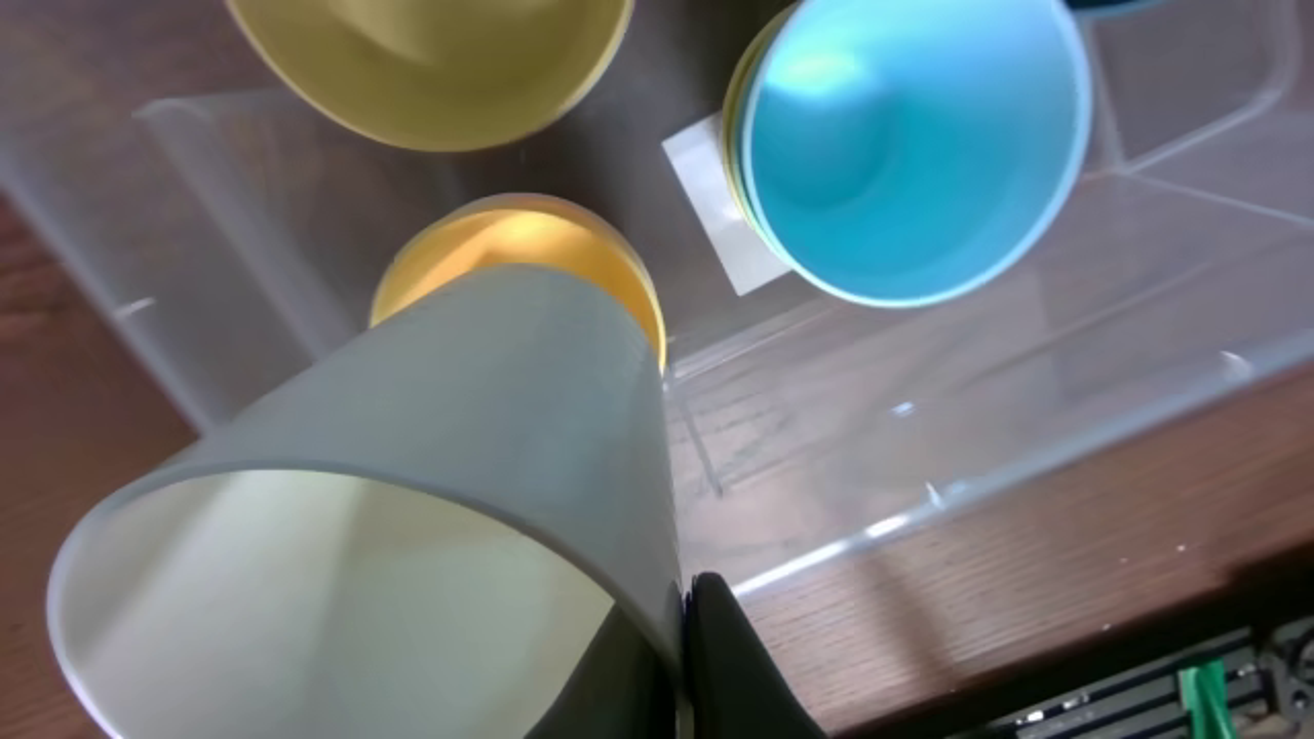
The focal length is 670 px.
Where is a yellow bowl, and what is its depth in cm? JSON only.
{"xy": [444, 74], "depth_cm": 23.5}
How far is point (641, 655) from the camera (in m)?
0.070
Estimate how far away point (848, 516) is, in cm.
33.1
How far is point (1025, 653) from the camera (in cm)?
36.6
